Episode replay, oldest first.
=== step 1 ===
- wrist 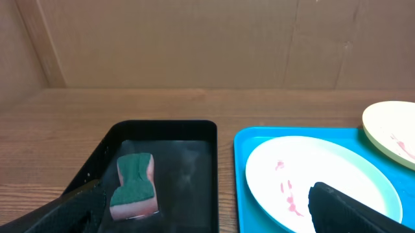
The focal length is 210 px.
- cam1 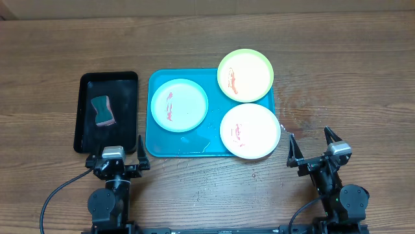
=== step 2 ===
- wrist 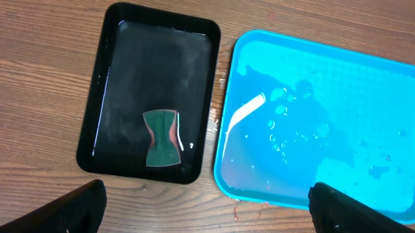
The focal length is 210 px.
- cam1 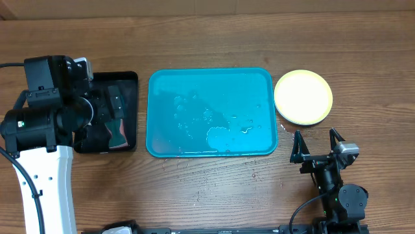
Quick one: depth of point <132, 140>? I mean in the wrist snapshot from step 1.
Approximately 0.398 m.
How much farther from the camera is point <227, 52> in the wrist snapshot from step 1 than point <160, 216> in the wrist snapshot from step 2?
0.223 m.
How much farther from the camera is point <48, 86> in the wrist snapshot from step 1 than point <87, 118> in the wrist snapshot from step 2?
0.339 m.
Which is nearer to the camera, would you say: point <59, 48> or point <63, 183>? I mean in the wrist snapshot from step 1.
Point <63, 183>.
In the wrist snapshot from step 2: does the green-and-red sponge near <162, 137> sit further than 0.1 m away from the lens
Yes.
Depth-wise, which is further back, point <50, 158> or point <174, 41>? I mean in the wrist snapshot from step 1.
Point <174, 41>.
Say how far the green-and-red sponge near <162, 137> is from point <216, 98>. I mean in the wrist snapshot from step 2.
Approximately 0.118 m.
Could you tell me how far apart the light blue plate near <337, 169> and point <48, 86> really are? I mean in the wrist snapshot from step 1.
Approximately 0.800 m.
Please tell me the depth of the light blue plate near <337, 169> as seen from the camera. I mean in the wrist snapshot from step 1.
Approximately 0.322 m.
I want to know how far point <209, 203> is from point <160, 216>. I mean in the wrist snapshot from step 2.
Approximately 0.085 m.
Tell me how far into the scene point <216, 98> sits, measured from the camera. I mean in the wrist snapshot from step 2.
Approximately 0.379 m.
